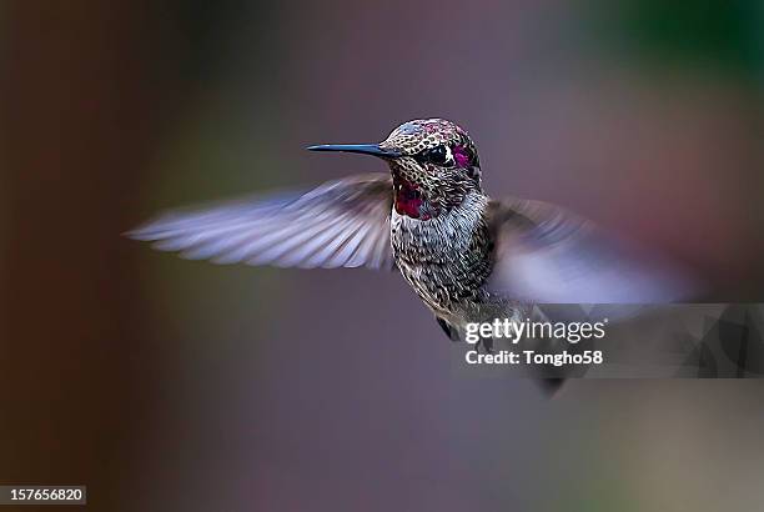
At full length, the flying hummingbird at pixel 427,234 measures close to 10.5cm.
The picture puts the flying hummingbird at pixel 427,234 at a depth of 25.3cm.
